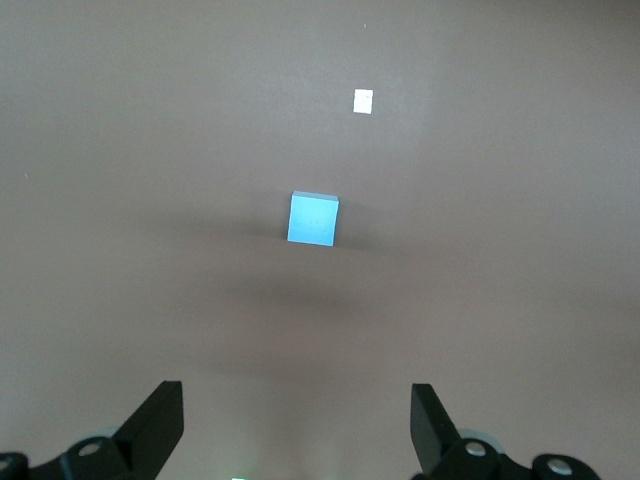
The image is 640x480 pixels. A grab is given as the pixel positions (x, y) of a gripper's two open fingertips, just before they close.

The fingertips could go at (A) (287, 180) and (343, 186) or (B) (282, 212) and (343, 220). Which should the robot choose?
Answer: B

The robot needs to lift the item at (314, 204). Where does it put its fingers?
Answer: [[283, 213], [341, 220]]

